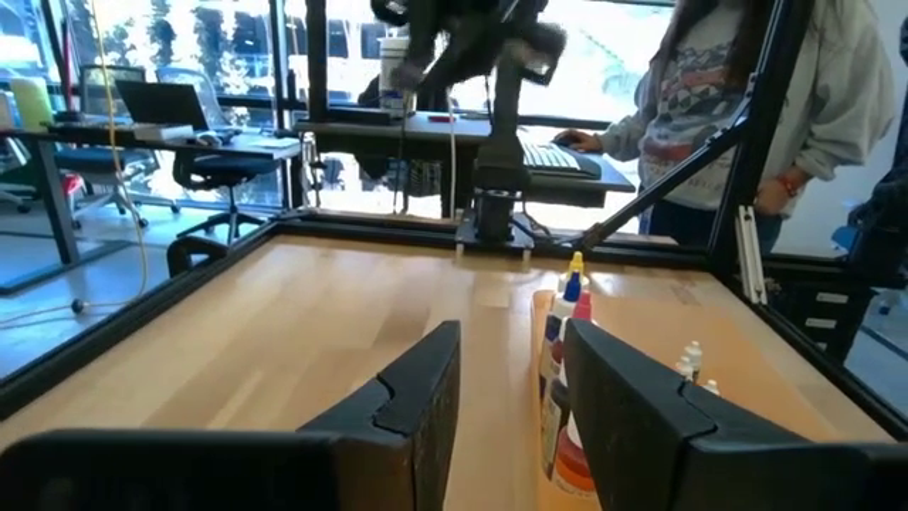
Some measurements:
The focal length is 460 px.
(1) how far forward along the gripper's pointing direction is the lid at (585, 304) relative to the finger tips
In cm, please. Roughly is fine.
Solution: Approx. 22cm.
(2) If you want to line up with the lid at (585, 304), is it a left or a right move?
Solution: That's right.
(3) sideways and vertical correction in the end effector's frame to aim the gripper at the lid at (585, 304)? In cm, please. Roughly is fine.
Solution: It's 9cm right and 10cm down.
